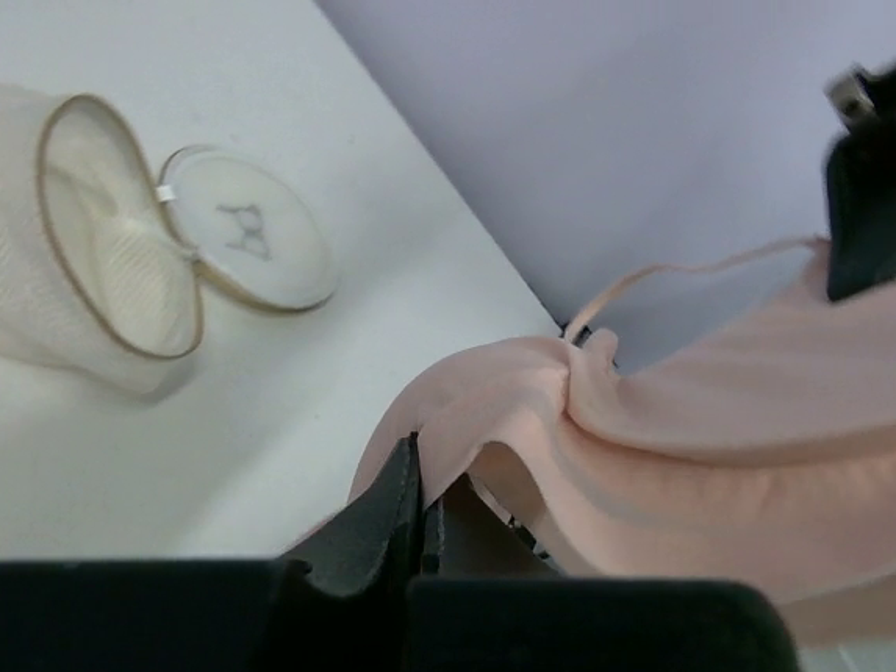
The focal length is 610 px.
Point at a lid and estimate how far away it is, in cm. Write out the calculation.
Location: (258, 243)
Opposite edges: (198, 147), (294, 308)
Apparent size = sqrt((294 - 198)**2 + (308 - 147)**2) = 187 px
Actual size ~ 15.6 cm
Depth = focal length * actual size / apparent size = 610 * 15.6 / 187 = 50.9 cm
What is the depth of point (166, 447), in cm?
39.4
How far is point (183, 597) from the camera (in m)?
0.03
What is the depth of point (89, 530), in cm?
34.6
